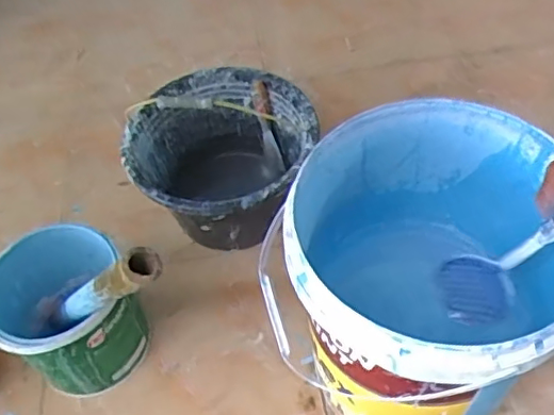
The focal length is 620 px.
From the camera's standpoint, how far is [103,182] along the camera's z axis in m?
1.18

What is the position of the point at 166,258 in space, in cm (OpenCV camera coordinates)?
(-18.4, 8.4, 103.1)

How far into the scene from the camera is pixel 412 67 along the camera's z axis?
1288mm

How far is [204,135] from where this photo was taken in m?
1.07

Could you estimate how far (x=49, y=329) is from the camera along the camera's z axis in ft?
3.15

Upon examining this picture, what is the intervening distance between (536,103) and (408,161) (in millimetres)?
577

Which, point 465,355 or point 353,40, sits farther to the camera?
point 353,40

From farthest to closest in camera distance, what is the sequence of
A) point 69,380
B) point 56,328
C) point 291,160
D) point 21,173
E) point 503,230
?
point 21,173, point 291,160, point 56,328, point 69,380, point 503,230

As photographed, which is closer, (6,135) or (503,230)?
(503,230)

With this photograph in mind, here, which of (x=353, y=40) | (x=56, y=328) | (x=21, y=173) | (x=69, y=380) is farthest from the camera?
(x=353, y=40)

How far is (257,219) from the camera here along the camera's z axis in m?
0.94

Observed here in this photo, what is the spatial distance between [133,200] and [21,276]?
0.978ft

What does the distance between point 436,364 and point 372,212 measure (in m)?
0.33

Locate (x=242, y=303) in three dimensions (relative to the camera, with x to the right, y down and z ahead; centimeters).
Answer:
(-5.5, 15.2, 97.6)

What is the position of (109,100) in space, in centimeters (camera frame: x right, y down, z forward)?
(-36.9, -23.5, 135.9)

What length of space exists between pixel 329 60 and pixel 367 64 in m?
0.09

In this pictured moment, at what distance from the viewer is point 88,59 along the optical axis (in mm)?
1425

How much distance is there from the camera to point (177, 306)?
982 millimetres

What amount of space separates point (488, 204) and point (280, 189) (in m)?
0.28

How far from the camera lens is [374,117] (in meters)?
0.70

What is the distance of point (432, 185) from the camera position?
0.80 meters

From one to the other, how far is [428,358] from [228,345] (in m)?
0.46

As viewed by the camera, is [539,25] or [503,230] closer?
[503,230]
